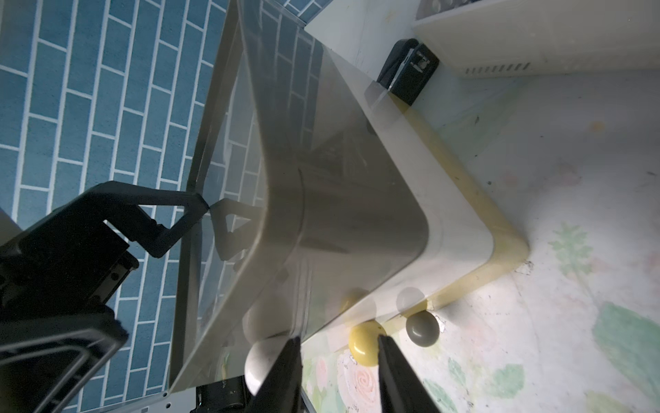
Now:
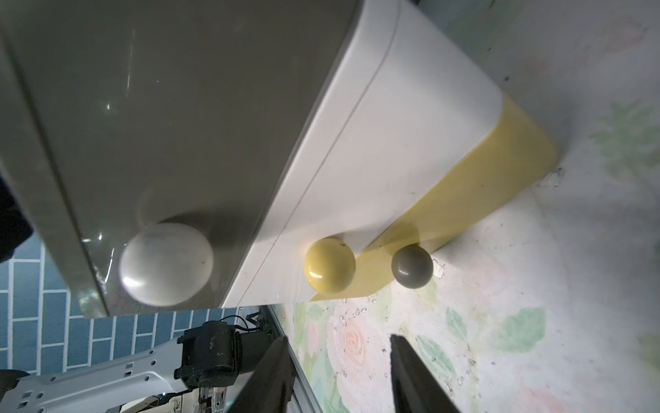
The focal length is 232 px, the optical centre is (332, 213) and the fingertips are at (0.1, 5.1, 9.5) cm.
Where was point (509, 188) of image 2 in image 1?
[496, 273]
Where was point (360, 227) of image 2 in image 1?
[389, 312]
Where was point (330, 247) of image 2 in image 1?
[370, 331]
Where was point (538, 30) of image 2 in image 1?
[510, 153]
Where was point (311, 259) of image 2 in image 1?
[356, 339]
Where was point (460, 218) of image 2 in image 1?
[459, 293]
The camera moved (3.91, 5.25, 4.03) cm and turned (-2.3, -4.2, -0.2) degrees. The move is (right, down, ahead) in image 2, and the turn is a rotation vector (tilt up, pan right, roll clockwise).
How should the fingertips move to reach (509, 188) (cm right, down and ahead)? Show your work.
In image 1: (496, 273)
Lens distortion: small, but non-square pixels can throw off triangulation
Depth by eye ≈ 13.5 cm
Right of the camera = (x - centre x) * depth / focal length = (509 - 332) * 13.5 / 232 = 10.3 cm
Down from the camera = (y - centre y) * depth / focal length = (188 - 213) * 13.5 / 232 = -1.5 cm
Offset = (right, down, depth) - fingertips = (10.3, -1.5, 13.5) - (0.1, 5.1, 9.5) = (10.2, -6.6, 4.0) cm
If I closed now, would that point be between the fingertips? no
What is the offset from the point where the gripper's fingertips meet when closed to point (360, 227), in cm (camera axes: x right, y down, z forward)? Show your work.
In image 1: (389, 312)
Lens distortion: small, but non-square pixels can throw off triangulation
Depth by eye ≈ 12.9 cm
Right of the camera = (x - centre x) * depth / focal length = (360 - 332) * 12.9 / 232 = 1.6 cm
Down from the camera = (y - centre y) * depth / focal length = (227 - 213) * 12.9 / 232 = 0.8 cm
Offset = (right, down, depth) - fingertips = (1.6, 0.8, 12.9) - (0.1, 5.1, 9.5) = (1.5, -4.3, 3.4) cm
If I closed now, would that point be between the fingertips? no
